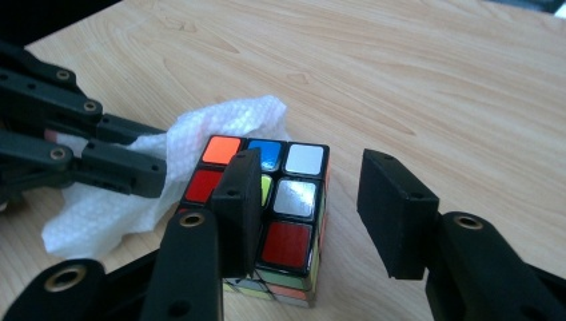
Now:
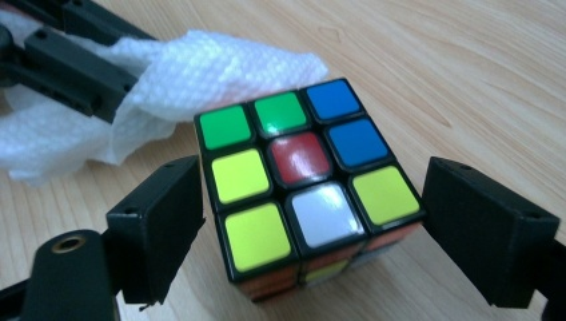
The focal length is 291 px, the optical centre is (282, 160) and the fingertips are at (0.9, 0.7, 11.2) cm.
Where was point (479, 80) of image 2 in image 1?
[429, 90]
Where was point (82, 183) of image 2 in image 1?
[117, 255]
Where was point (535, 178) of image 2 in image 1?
[493, 161]
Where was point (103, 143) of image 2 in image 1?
[136, 215]
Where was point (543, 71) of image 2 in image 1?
[479, 71]
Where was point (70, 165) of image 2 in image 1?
[112, 241]
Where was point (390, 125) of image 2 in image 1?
[364, 144]
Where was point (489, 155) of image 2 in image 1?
[451, 151]
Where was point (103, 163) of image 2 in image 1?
[136, 233]
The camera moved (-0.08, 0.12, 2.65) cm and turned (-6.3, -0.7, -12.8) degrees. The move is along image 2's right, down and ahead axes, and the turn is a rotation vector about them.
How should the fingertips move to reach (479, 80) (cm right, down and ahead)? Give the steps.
In image 1: (429, 90)
Lens distortion: small
With the camera's turn undone = (429, 90) rotated by (6.3, 0.7, 12.8) degrees = (453, 91)
Shift in x = 453 - 479 = -26 px
Pixels from centre = 453 - 282 = 171 px
Depth = (focal length × move right - pixels from centre × move ahead) / shift = (291 × (-0.08) - 171 × 2.65) / (-26) = (-23.28 - 453.15) / (-26) = -476.43 / (-26) = 18.3 cm
Right of the camera = (x - centre x) × depth / focal length = (479 - 282) × 18.3 / 291 = 12.4 cm
Down from the camera = (y - centre y) × depth / focal length = (80 - 160) × 18.3 / 291 = -5.0 cm
Offset = (right, down, depth) - fingertips = (12.4, -5.0, 18.3) - (0.9, 0.7, 11.2) = (11.5, -5.7, 7.1) cm
Between the fingers? no
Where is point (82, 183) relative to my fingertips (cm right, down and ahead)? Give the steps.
In image 1: (117, 255)
Lens distortion: small
With the camera's turn undone = (117, 255) rotated by (6.3, 0.7, 12.8) degrees = (112, 184)
Shift in x = 112 - 82 = 30 px
Pixels from centre = 112 - 282 = -170 px
Depth = (focal length × move right - pixels from centre × move ahead) / shift = (291 × (-0.08) - (-170) × 2.65) / 30 = (-23.28 - (-450.5)) / 30 = 427.22 / 30 = 14.2 cm
Right of the camera ≈ -9.9 cm
Down from the camera ≈ 1.2 cm
Offset = (right, down, depth) - fingertips = (-9.9, 1.2, 14.2) - (0.9, 0.7, 11.2) = (-10.8, 0.5, 3.0) cm
Between the fingers? no
